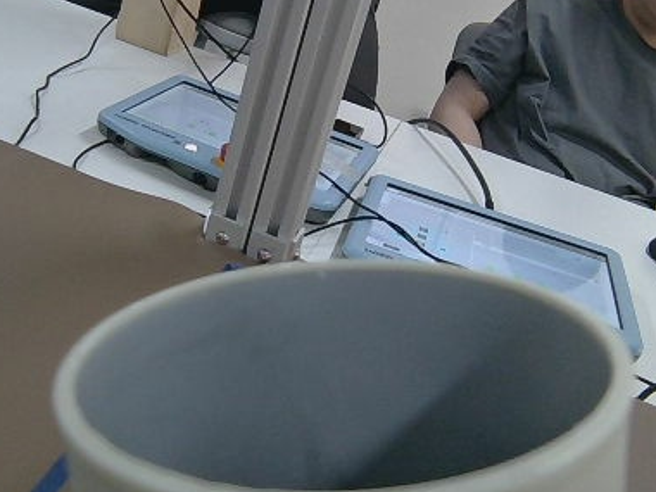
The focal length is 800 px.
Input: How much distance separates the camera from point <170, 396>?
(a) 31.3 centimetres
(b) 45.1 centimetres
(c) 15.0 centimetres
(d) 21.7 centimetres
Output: c
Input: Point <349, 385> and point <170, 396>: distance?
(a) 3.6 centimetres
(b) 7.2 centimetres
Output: a
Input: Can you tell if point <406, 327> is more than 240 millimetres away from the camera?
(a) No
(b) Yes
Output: a
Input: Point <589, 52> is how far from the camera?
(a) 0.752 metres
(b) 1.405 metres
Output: b
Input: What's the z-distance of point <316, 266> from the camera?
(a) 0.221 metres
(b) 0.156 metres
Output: b
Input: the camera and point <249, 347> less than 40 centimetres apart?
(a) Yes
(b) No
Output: a
